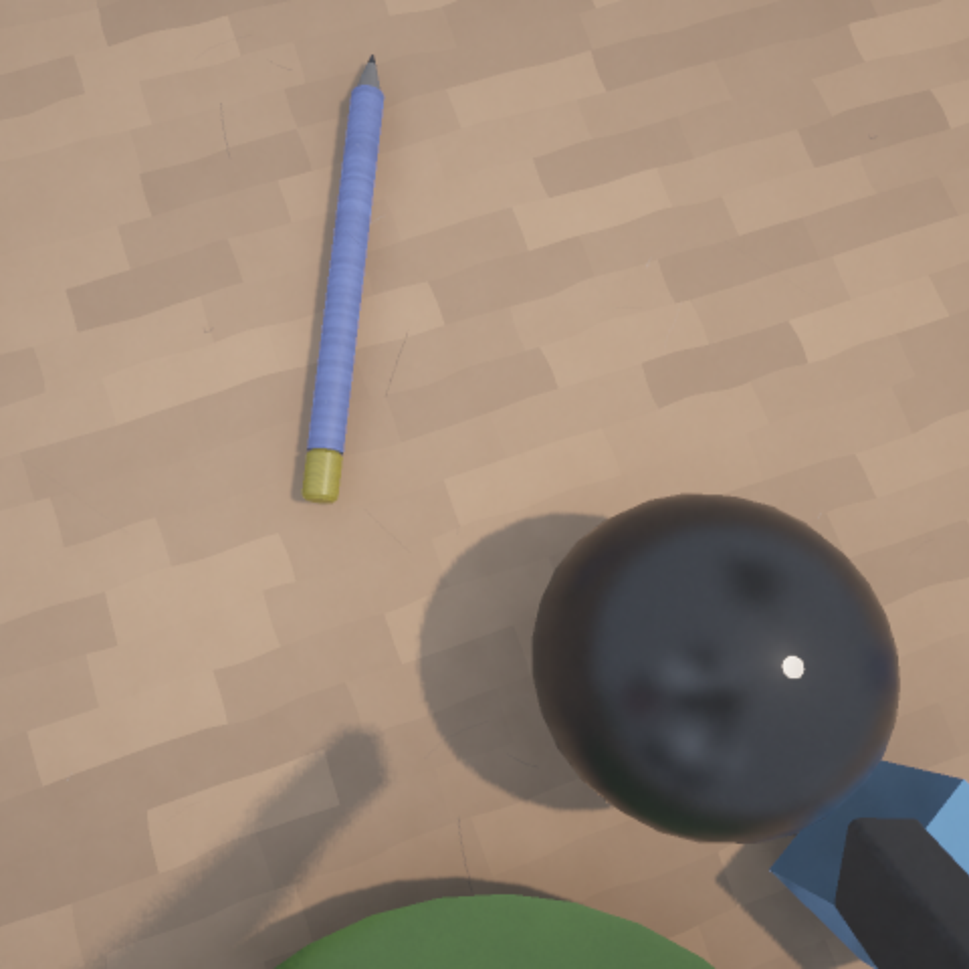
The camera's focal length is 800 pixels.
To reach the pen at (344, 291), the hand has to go left.
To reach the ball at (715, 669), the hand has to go right.
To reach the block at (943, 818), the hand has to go right.
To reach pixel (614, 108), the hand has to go right.
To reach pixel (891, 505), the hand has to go right.
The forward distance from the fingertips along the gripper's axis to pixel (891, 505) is 4.8 in.
